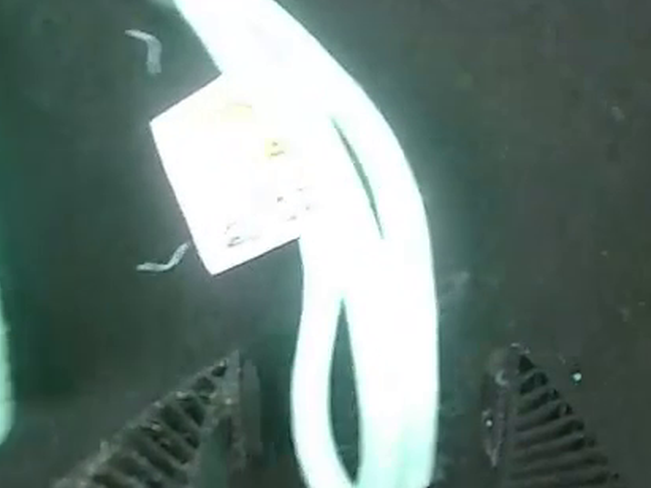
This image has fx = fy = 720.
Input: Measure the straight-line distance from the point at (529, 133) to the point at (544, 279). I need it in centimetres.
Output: 2.8cm
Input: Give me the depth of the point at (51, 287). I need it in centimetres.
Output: 12.6cm
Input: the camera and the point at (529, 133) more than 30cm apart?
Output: No
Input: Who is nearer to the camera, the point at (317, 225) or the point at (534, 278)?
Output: The point at (317, 225)
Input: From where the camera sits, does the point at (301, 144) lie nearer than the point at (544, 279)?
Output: Yes
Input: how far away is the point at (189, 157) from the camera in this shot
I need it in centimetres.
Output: 12.6cm
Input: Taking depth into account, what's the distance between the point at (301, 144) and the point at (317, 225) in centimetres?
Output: 1.3cm
